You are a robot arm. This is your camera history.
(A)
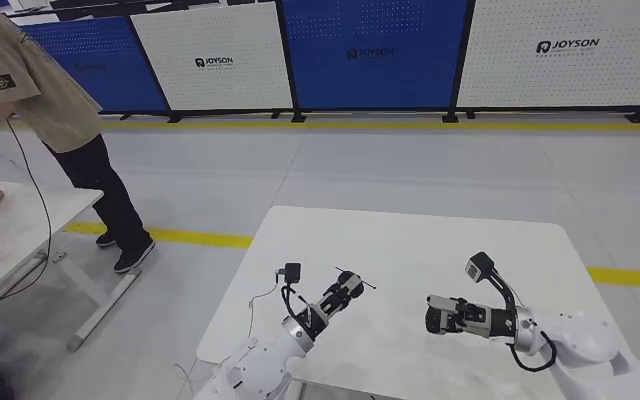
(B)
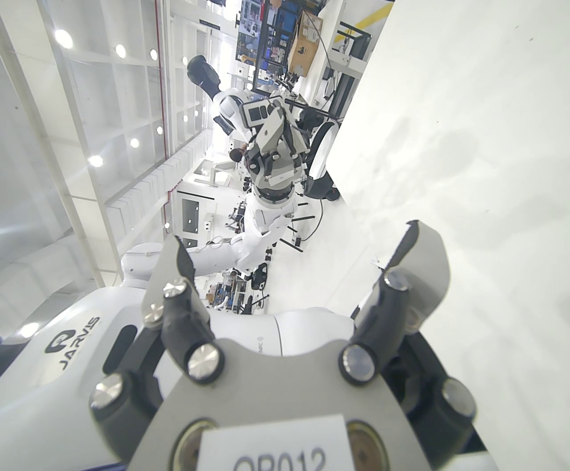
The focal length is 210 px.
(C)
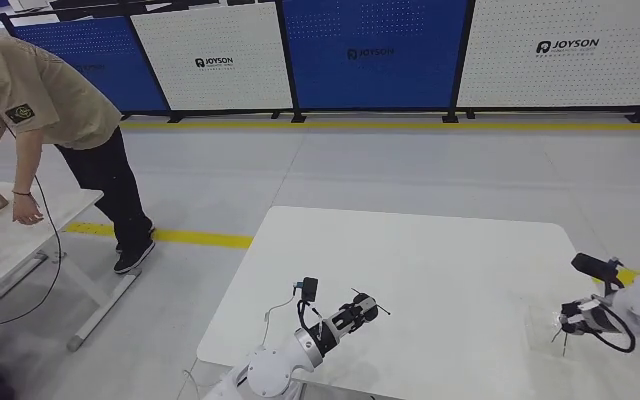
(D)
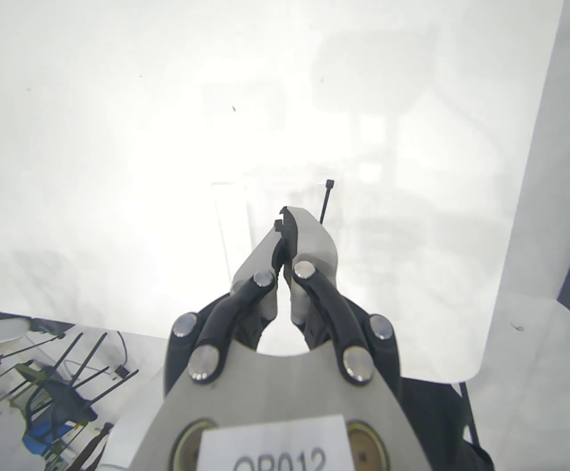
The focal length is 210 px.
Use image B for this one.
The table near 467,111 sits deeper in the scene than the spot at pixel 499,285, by 0.2 feet.
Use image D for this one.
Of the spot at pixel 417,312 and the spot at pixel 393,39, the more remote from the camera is the spot at pixel 417,312.
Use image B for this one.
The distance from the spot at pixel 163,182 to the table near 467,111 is 19.8 feet.
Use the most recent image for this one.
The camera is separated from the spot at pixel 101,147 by 0.7 feet.
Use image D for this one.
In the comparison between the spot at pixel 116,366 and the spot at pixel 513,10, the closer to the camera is the spot at pixel 513,10.
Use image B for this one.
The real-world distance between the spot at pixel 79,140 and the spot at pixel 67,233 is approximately 6.0 feet.
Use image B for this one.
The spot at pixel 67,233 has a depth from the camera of 12.0 feet.
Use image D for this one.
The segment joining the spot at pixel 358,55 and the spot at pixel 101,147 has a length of 0.9 feet.
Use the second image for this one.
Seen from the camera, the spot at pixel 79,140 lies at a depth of 9.8 feet.
